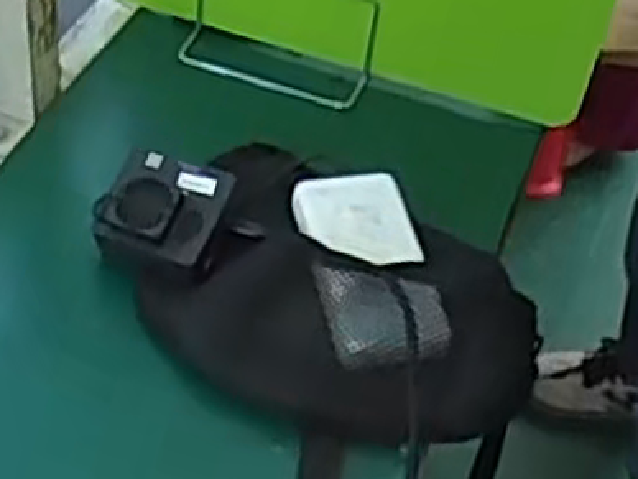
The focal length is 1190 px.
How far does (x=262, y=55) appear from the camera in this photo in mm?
962

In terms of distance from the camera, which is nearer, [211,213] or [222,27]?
[211,213]

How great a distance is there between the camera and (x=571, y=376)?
1674 millimetres

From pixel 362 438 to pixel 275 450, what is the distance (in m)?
0.052

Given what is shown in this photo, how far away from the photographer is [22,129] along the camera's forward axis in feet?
2.896

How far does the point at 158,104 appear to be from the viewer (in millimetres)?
946

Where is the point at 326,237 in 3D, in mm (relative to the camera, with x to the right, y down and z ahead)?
(5, -1, 771)

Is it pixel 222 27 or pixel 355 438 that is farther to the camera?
pixel 222 27

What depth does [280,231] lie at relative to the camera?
2.578 feet

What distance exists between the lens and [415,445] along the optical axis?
0.707 m

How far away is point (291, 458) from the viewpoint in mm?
696

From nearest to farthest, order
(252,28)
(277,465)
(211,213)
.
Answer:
(277,465), (211,213), (252,28)

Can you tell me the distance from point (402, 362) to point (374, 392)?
2.8 centimetres

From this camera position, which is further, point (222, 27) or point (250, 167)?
point (222, 27)

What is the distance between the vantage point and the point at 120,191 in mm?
771

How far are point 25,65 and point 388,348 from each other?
1.129 ft

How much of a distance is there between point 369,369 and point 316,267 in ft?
0.239

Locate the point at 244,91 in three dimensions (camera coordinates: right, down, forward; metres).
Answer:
(-0.060, -0.118, 0.950)

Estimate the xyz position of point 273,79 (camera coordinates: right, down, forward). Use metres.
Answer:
(-0.036, -0.127, 0.951)

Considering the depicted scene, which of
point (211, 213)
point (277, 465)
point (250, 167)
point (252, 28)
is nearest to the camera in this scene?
point (277, 465)

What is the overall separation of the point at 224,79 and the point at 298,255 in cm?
24.2

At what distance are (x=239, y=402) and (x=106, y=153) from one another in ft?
0.957

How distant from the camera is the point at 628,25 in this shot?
1.035m
